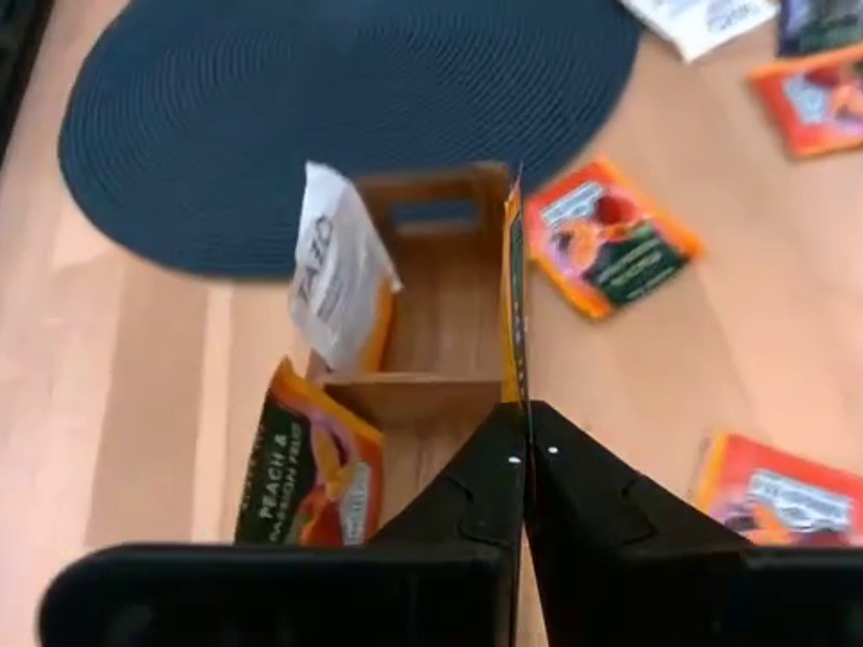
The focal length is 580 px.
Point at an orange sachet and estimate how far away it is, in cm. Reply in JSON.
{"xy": [847, 97], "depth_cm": 29.4}
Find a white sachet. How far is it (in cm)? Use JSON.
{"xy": [344, 286], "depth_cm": 21.6}
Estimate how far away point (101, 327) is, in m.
0.298
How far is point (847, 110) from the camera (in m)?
0.290
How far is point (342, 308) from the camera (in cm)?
21.5
